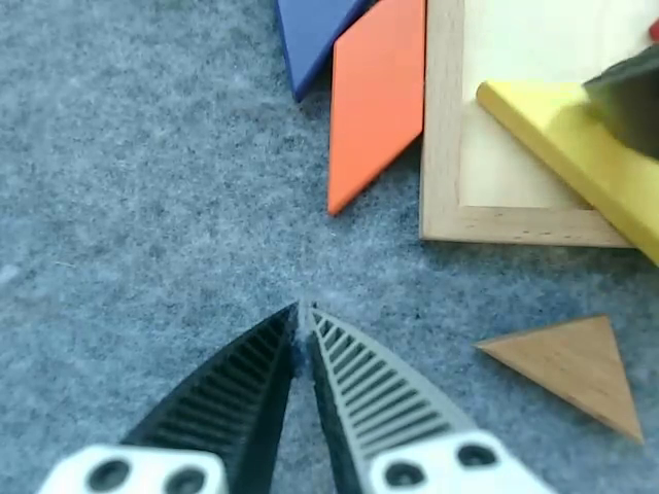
How far apart, point to point, are the surface at (397,333) and the surface at (201,280)?

6 cm

depth from camera for the surface at (630,55)

13 cm

What distance is the surface at (201,280) from the camera at?

13 cm

Guess how far the surface at (207,223) is from the lens.

13 cm

Estimate the distance between the camera and the surface at (357,53).

12 cm

